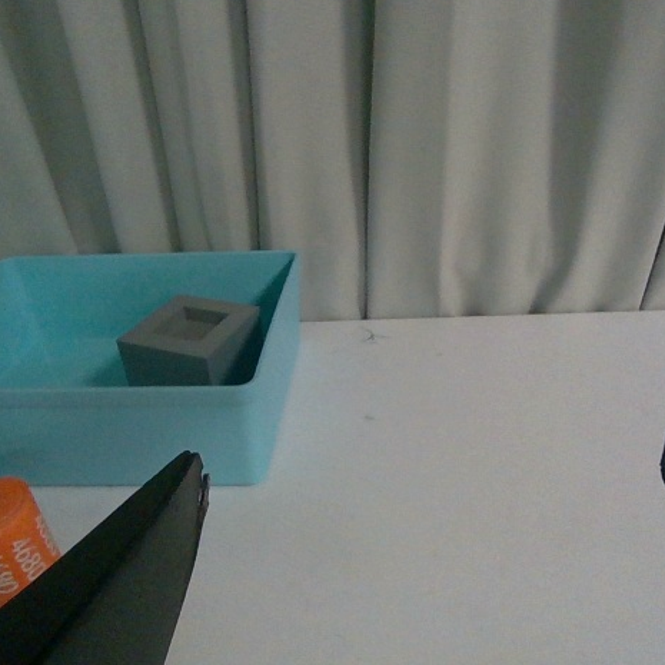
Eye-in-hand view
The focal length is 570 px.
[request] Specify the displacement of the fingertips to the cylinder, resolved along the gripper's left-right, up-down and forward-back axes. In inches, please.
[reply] 9 inches left; 8 inches down; 6 inches forward.
